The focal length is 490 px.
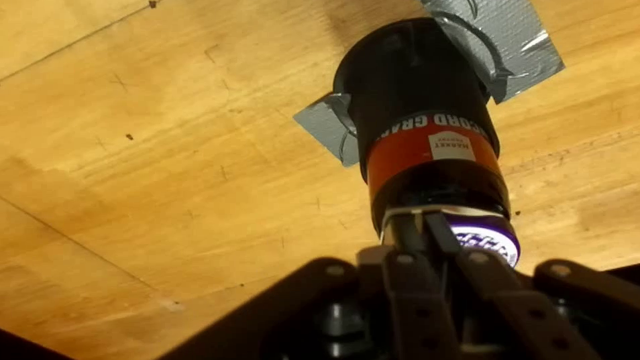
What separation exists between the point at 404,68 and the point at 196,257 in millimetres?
320

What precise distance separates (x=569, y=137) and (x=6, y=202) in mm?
465

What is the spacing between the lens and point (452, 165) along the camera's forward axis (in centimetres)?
23.8

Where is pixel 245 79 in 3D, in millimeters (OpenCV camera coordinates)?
(-49, -67, 324)

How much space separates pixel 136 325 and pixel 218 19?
1.588ft

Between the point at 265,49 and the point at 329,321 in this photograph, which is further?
the point at 265,49

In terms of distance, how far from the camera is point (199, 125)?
35.6 cm

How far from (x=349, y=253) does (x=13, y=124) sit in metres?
0.32

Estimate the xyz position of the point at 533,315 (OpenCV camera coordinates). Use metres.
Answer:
(0.042, 0.027, 0.097)

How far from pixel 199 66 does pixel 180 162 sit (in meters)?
0.10

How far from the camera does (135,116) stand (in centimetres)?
34.9

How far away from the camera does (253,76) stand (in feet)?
1.06

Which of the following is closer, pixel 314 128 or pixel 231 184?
pixel 314 128

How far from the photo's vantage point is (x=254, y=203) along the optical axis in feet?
1.42

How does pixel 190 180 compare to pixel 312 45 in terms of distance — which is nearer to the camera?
pixel 312 45

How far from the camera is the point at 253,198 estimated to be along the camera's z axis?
0.43 m

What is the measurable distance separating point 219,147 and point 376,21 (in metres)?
0.16

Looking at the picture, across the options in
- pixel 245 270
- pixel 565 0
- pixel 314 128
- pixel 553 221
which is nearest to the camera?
pixel 565 0

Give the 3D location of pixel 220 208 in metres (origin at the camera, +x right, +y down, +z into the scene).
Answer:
(-0.089, 0.026, 0.440)

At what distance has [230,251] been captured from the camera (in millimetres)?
499

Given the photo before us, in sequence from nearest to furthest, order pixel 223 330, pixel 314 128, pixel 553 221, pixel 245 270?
pixel 223 330, pixel 314 128, pixel 553 221, pixel 245 270

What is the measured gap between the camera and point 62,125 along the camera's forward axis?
35.5 centimetres

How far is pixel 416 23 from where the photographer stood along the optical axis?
29.1 cm
